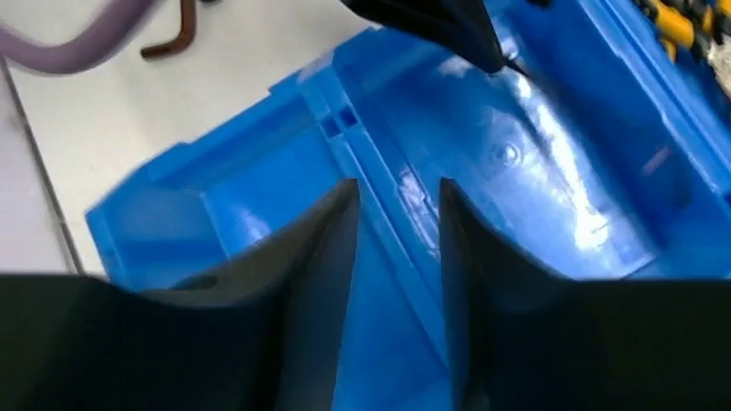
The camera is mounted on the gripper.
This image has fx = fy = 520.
Find the left/right offset of the brown hex key at 181,41 relative to the tips of the gripper. Reply in plain English. Answer: Looks like 19.1 centimetres to the left.
Is the gap between the fingertips and the yellow pliers at 689,24 smaller than 12 centimetres? Write 1 for yes and 0 for no. Answer: 0
Relative to where the hand is now, is the blue bin at 617,171 left or right? Reply in plain English. Answer: My answer: right.
Robot self-check: advance 30 centimetres in gripper direction; still short of the blue bin at 617,171? Write 1 for yes and 0 for no. Answer: 0
